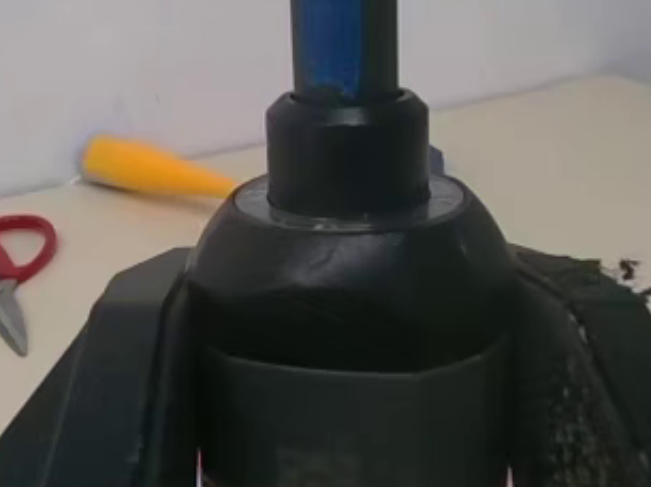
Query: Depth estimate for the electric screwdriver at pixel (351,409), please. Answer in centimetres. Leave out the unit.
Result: 7.9
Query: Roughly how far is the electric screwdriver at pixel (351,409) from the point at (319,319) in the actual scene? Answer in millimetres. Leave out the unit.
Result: 9
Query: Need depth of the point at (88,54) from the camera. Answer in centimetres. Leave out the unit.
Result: 56.2
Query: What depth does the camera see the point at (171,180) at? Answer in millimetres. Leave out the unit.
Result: 533
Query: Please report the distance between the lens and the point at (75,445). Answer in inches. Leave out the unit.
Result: 2.5
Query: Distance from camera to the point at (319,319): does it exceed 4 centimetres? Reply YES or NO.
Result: YES
